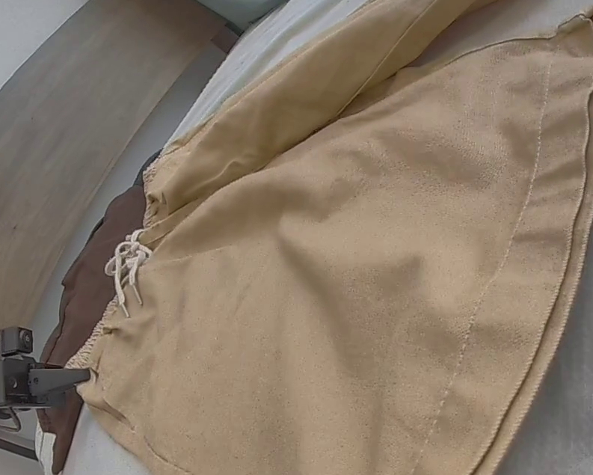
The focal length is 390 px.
camera-to-spot at pixel column 537, row 25 distance: 15.8 cm
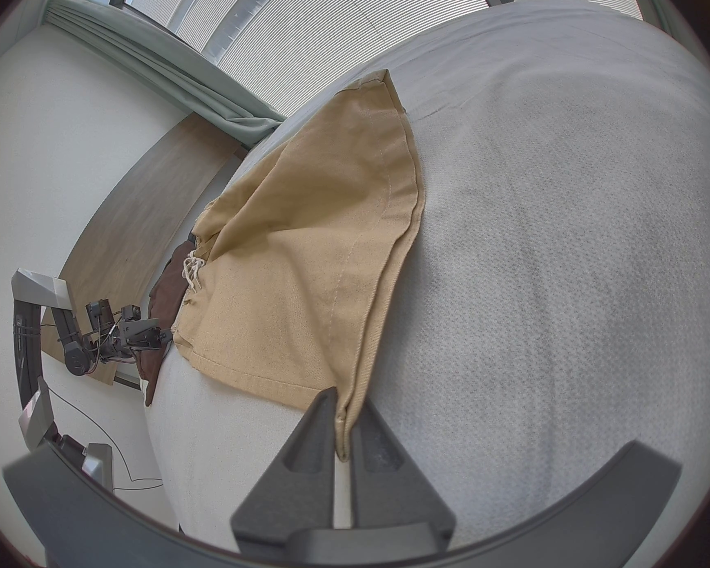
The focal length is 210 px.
camera-to-spot at pixel column 445, row 303 distance: 7.9 cm
